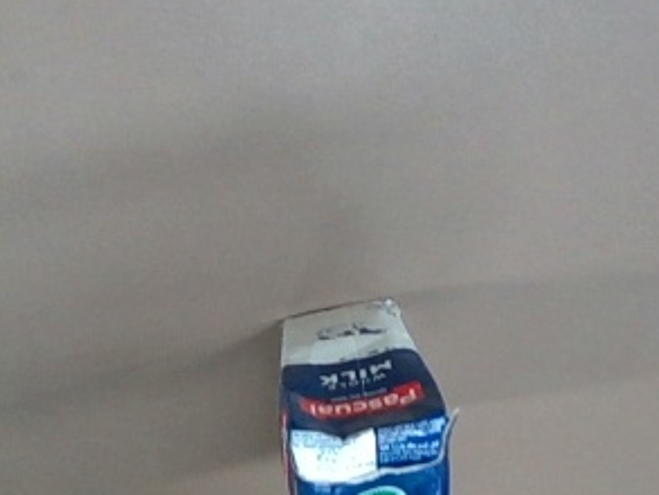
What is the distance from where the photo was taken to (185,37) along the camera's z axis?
1.674ft

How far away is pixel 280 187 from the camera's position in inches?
20.95

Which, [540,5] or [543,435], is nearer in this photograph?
[540,5]

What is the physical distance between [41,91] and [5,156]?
0.046m

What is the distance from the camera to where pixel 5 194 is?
530mm

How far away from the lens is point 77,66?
513 millimetres

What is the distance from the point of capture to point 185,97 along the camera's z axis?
0.518m

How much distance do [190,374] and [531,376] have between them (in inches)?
8.70

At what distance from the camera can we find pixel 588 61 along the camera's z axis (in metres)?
0.517

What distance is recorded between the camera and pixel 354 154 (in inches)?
20.79

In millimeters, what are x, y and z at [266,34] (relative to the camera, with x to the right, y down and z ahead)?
(-37, -124, 511)

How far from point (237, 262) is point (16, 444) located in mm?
191

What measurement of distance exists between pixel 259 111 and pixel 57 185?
13.1 cm

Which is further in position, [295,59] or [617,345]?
[617,345]

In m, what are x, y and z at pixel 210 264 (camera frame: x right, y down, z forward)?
(-0.074, 0.011, 0.542)

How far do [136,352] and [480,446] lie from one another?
23.3cm

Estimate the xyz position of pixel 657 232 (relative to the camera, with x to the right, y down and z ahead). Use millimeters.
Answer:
(206, -9, 543)

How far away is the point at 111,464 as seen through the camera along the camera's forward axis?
572 millimetres

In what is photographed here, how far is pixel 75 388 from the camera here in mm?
560

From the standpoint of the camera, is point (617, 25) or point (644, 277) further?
point (644, 277)

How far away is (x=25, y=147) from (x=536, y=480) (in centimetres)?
39.1
